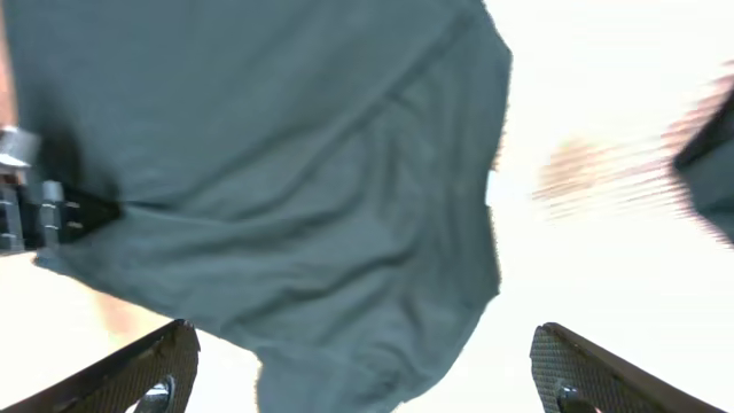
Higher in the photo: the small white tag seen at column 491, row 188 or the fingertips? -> The small white tag seen at column 491, row 188
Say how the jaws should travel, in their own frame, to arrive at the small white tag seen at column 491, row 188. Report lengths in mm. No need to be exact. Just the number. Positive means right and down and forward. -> 94, 33, 186
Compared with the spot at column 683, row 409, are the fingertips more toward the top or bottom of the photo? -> Top
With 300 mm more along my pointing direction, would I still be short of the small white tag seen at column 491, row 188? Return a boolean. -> False
